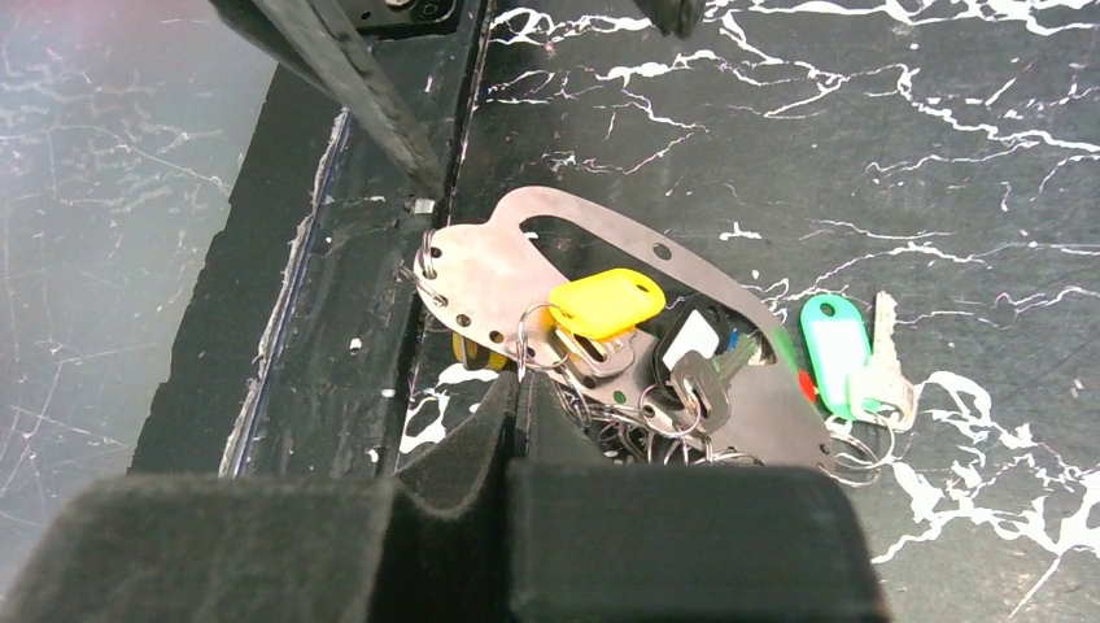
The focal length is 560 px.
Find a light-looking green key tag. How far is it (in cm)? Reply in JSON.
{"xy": [834, 330], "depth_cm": 21.0}
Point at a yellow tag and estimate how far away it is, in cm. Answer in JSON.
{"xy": [612, 299], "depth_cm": 17.2}
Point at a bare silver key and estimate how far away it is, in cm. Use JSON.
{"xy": [880, 383], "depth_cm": 20.1}
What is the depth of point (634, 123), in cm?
26.7
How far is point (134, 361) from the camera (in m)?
0.270
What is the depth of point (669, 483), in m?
0.033
